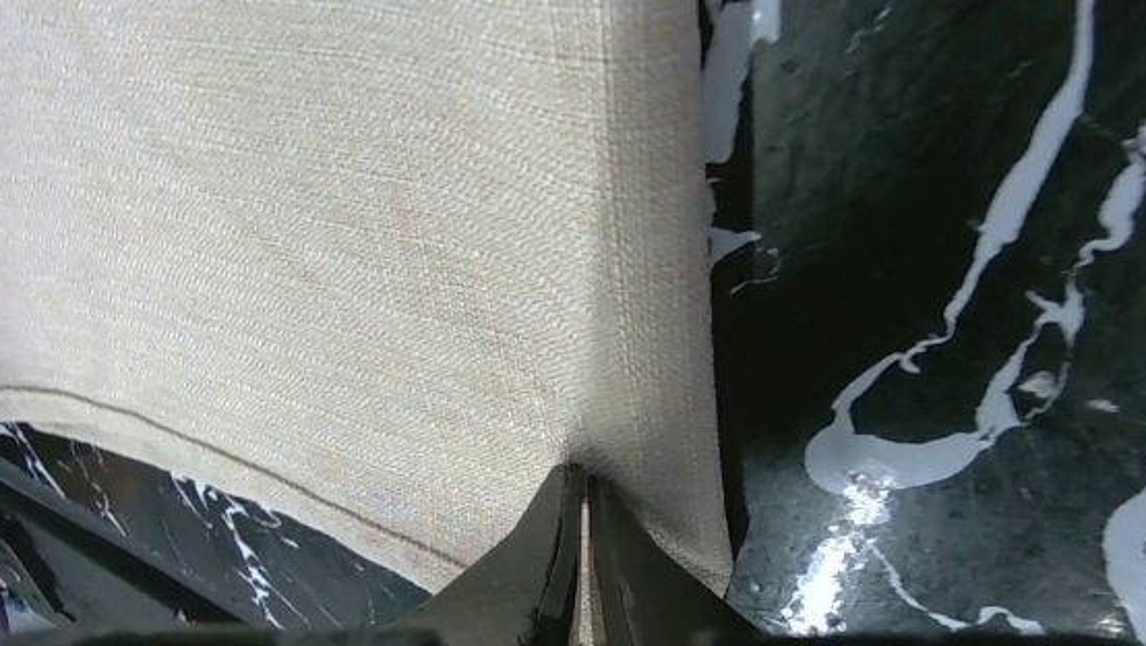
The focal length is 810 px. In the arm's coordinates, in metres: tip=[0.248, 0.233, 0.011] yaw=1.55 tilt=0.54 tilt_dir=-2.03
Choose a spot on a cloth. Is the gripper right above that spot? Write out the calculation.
Cloth: at (313, 179)
Where the gripper would land: (590, 482)
Error right in the image ~ -0.051 m
Error up in the image ~ 0.052 m
Image right, in the arm's axes = (cos(yaw), sin(yaw)) = (cos(1.55), sin(1.55)) = (0.021, 1.000)
Image up, in the arm's axes = (-sin(yaw), cos(yaw)) = (-1.000, 0.021)
Move = error right * image right + error up * image up = -0.051 * (0.021, 1.000) + 0.052 * (-1.000, 0.021) = (-0.053, -0.050) m
Goal = tip + move = (0.248, 0.233) + (-0.053, -0.050) = (0.195, 0.183) m
Length of the move = sqrt((-0.053)**2 + (-0.050)**2) = 0.073 m
Lined up (within 0.02 m)? 0.073 >= 0.02, so no
